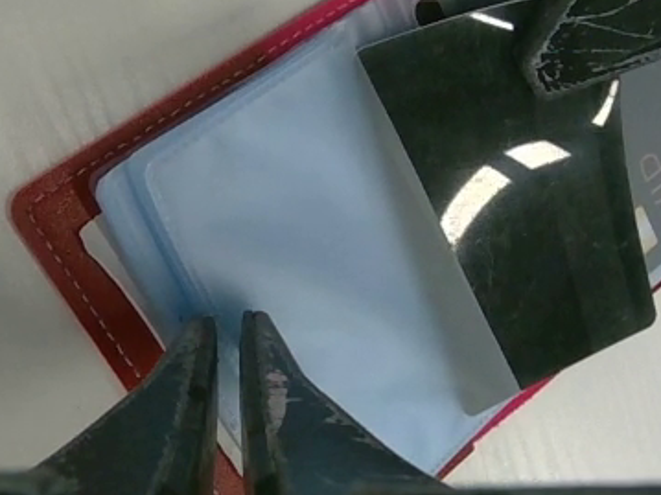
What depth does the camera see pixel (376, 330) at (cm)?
Depth: 16.8 cm.

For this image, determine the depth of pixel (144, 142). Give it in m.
Depth: 0.147 m.

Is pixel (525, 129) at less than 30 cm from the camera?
yep

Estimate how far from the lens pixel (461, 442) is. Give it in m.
Depth: 0.183 m.

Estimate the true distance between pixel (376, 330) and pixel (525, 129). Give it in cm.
It's about 5.3 cm.

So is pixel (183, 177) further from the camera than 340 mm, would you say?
nope

